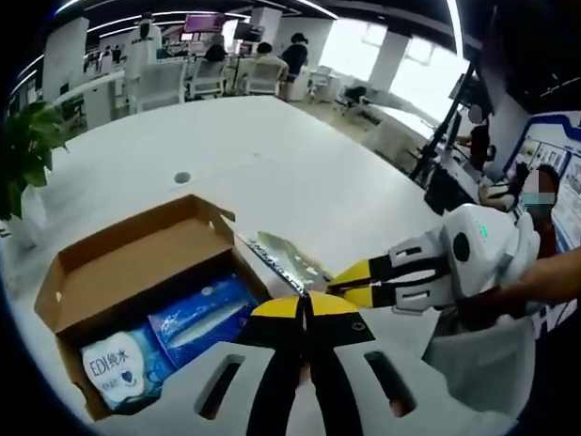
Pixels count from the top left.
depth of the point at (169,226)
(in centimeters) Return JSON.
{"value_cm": 30.0}

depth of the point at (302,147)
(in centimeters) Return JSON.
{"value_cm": 61.8}

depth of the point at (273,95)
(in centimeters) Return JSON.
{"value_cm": 257.7}

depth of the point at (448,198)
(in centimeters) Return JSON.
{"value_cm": 59.4}

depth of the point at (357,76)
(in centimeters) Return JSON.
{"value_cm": 379.1}

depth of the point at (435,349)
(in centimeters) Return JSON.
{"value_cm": 22.9}

